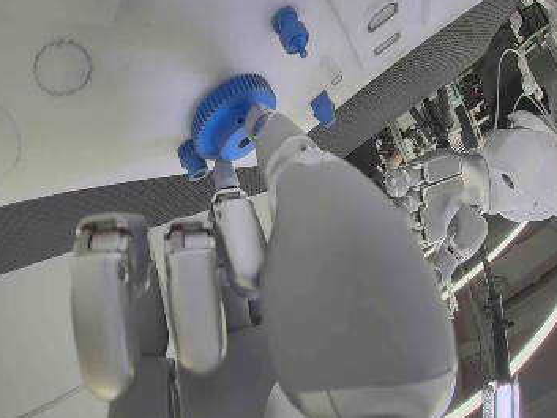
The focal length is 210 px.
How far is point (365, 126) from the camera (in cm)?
42.6
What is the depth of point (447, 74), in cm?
36.7
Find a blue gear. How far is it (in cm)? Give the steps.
Location: (218, 130)
Edges: (209, 158), (253, 74)
Apparent span = sqrt((253 - 209)^2 + (158 - 74)^2) = 95 px
Real span: about 5.5 cm
Distance from the camera = focal length * real span / apparent span = 210 * 5.5 / 95 = 12.2 cm
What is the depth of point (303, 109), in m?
0.204
